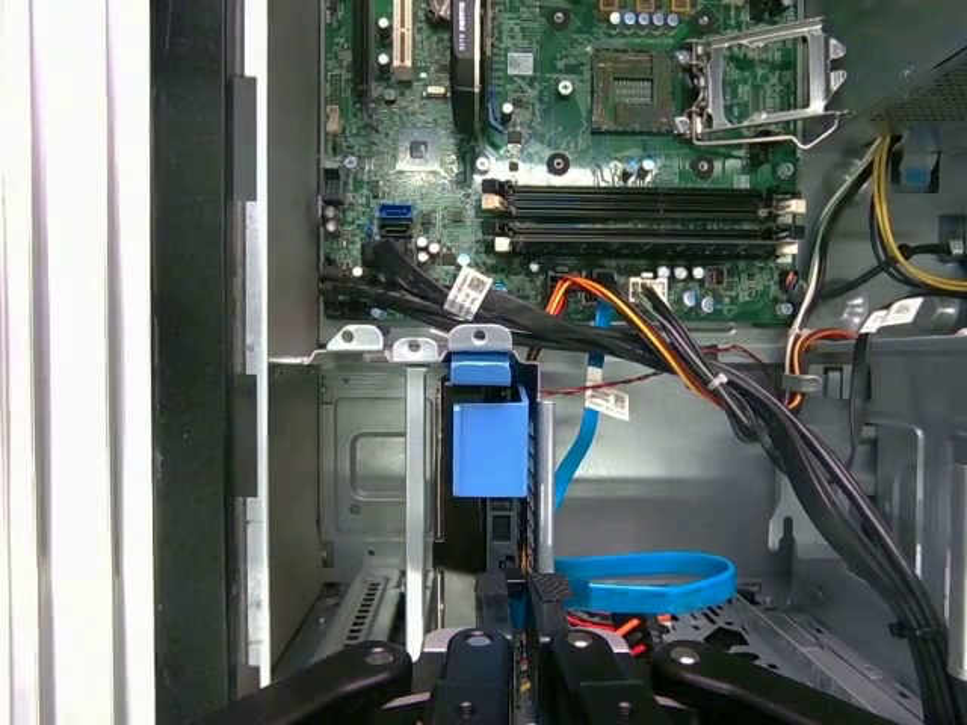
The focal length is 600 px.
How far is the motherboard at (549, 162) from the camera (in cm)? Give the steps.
Actual size ≈ 24.5 cm
Edge pixels: (322, 162), (797, 162)
Size in pixels = 797 - 322 = 475 px
Distance from the camera = focal length · actual size / size in pixels = 600 · 24.5 / 475 = 30.9 cm
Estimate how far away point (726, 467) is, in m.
0.329
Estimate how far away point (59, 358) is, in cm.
32.1
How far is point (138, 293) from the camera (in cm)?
32.1
